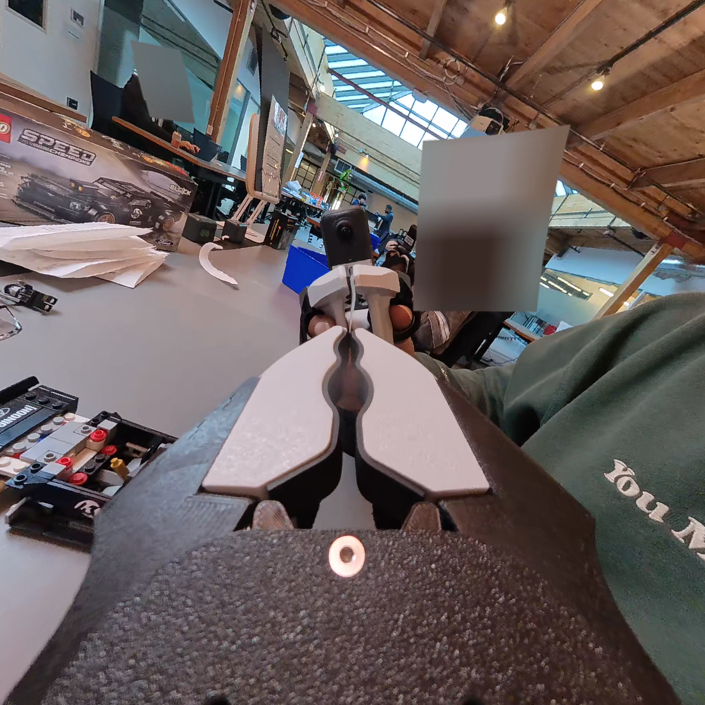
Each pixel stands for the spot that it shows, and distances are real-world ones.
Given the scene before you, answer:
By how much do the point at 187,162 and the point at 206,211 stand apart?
1.071m

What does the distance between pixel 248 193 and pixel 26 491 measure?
1070 mm

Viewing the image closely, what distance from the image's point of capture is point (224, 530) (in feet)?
0.183

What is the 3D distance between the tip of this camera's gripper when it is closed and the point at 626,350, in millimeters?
296

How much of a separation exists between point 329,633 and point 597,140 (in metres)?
6.131

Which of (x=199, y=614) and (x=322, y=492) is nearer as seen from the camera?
(x=199, y=614)

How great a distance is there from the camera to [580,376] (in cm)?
28.9

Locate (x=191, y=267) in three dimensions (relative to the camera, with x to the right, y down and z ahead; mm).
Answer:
(-310, -164, 572)

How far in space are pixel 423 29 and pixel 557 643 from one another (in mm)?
5864

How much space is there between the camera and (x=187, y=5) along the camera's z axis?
14.834 ft

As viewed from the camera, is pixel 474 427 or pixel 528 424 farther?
pixel 528 424

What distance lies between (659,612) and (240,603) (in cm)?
25.6

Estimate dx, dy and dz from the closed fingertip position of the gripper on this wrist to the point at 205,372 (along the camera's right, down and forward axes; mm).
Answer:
(-162, 32, 186)

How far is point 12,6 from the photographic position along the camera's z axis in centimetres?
337.4

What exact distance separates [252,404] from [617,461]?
0.901 ft

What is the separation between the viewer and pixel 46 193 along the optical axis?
0.410m

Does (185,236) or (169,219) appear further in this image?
(185,236)

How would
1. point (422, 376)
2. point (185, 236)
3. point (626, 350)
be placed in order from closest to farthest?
point (422, 376) → point (626, 350) → point (185, 236)

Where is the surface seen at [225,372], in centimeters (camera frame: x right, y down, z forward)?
(-14.8, 2.3, 34.4)

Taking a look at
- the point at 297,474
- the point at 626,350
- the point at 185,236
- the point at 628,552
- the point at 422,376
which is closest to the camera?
the point at 297,474

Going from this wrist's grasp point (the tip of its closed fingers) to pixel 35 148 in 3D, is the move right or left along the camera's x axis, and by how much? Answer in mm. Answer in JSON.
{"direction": "left", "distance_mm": 402}

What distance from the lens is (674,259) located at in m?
4.876

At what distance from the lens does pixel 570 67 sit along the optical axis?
334.3cm

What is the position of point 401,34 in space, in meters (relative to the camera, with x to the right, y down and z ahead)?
(0.658, -4.299, 4.001)

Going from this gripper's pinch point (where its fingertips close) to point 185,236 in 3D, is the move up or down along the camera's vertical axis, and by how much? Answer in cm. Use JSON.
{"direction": "up", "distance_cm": 28.7}

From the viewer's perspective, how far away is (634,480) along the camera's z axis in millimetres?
206

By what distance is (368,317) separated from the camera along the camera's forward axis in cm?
21.4
